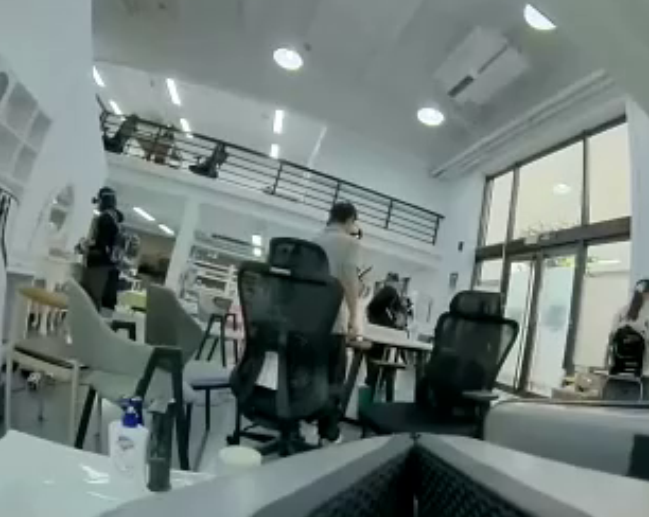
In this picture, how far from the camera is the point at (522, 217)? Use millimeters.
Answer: The point at (522, 217) sits about 4621 mm away.
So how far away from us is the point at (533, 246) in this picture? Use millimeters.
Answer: It's about 4197 mm away.
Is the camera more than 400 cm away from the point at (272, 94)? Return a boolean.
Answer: True
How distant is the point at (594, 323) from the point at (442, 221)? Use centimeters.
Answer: Roughly 390 cm in a straight line.
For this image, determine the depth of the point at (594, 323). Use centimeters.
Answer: 295 cm from the camera.
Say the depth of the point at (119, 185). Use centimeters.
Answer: Depth: 547 cm.
